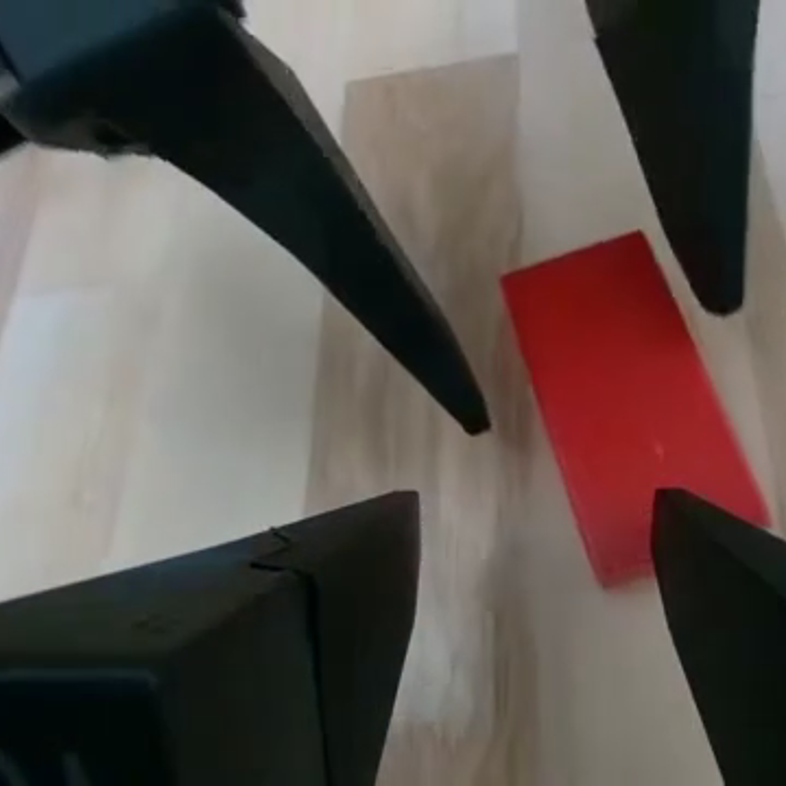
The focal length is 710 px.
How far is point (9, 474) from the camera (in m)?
0.164
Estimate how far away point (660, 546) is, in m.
0.101
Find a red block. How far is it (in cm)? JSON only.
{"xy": [640, 429], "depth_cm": 11.9}
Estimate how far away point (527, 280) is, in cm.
13.6
